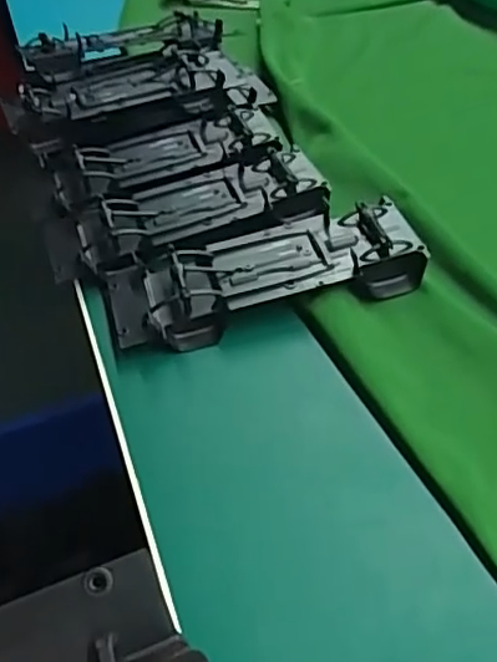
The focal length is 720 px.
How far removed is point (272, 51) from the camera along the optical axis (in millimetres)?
718

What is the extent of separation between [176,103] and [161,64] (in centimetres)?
5.8

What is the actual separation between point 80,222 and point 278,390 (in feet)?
0.687

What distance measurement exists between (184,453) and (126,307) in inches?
4.51

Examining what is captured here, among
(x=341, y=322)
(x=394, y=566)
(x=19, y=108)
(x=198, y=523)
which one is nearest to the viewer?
(x=394, y=566)

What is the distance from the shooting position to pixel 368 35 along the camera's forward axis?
2.401ft

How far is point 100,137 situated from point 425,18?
1.255ft

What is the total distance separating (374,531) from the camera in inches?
12.89

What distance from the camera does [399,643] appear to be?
291mm

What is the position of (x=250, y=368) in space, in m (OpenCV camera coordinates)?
(0.002, 0.022, 0.424)

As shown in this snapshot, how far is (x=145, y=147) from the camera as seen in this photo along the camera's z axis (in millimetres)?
568

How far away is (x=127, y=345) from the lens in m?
0.433

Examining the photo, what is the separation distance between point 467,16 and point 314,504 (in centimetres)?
59.0

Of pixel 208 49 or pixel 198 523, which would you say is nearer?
pixel 198 523

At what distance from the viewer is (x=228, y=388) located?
1.358 feet

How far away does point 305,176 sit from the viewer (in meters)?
0.512

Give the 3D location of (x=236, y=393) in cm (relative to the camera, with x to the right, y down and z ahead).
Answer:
(-0.7, 3.6, 41.0)

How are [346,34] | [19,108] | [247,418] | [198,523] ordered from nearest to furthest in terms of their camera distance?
[198,523], [247,418], [19,108], [346,34]

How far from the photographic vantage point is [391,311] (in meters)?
0.441

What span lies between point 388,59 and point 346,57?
4.0cm

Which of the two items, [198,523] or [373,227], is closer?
[198,523]

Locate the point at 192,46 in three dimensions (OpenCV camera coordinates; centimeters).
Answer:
(-4.9, -25.0, 64.6)

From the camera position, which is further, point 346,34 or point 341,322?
point 346,34
